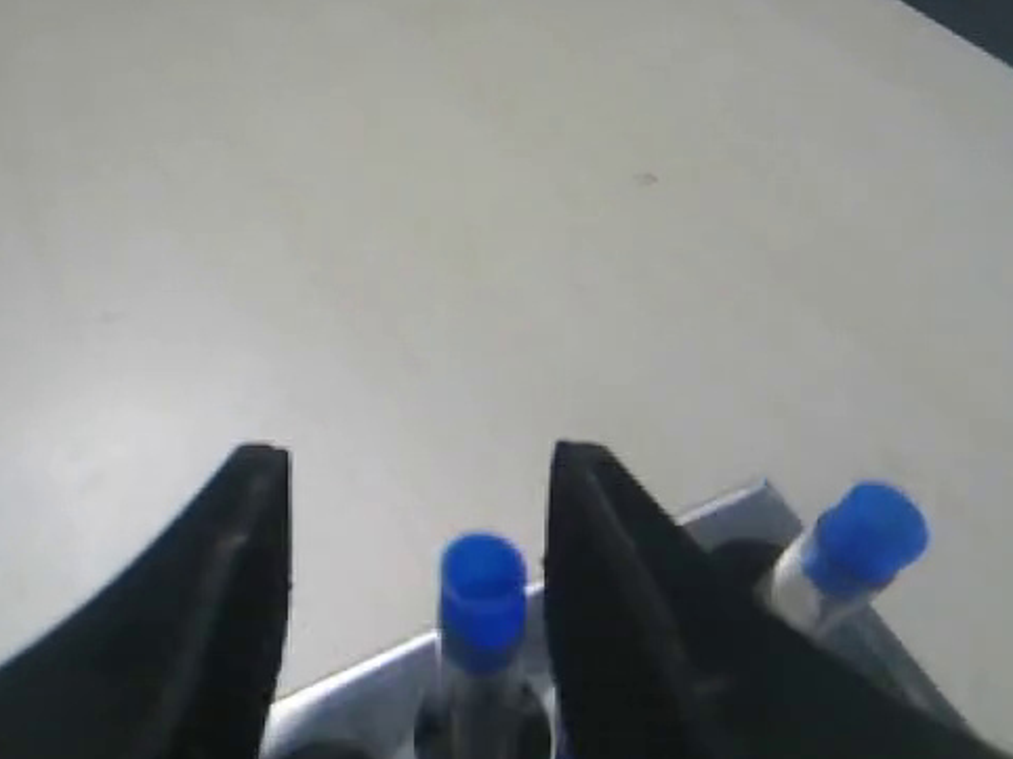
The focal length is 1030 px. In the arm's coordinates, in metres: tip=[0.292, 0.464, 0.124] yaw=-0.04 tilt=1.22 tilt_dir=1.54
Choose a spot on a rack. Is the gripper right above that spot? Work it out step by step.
Rack: pixel (368, 673)
Going straight down, the gripper lands at: (418, 736)
Gap right in the image ≈ -0.008 m
Gap up in the image ≈ 0.010 m
Image right, in the arm's axes = (cos(yaw), sin(yaw)) = (cos(-0.04), sin(-0.04)) = (0.999, -0.040)
Image up, in the arm's axes = (-sin(yaw), cos(yaw)) = (0.040, 0.999)
Move = gap right × image right + gap up × image up = -0.008 × (0.999, -0.040) + 0.010 × (0.040, 0.999) = (-0.008, 0.010) m
Goal = tip + move = (0.292, 0.464) + (-0.008, 0.010) = (0.284, 0.474) m
Length of the move = √((-0.008)² + 0.010²) = 0.013 m
Lined up (within 0.02 m)? 0.013 < 0.02, so yes
